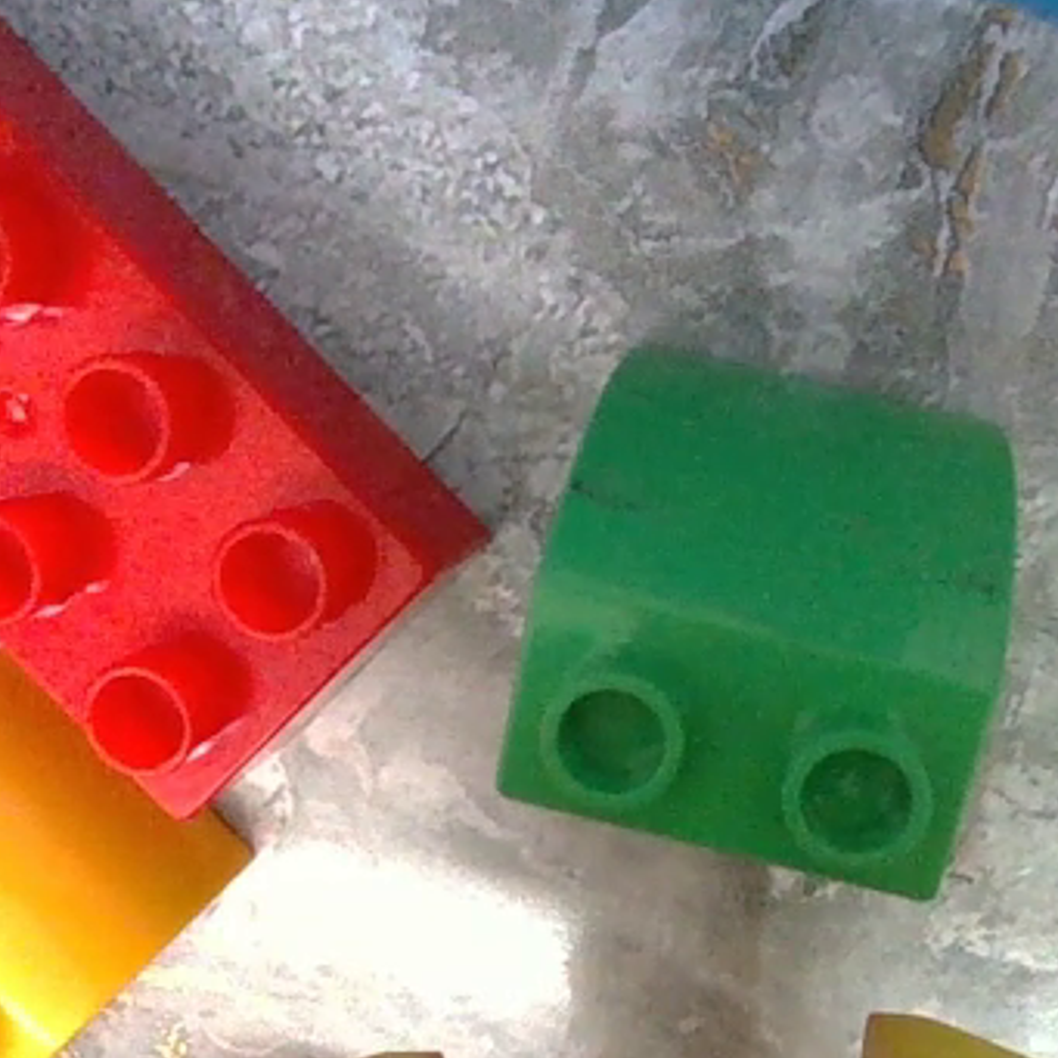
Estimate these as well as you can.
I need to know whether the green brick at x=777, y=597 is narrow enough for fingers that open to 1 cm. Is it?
No
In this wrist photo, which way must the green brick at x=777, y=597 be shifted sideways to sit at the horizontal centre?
Left
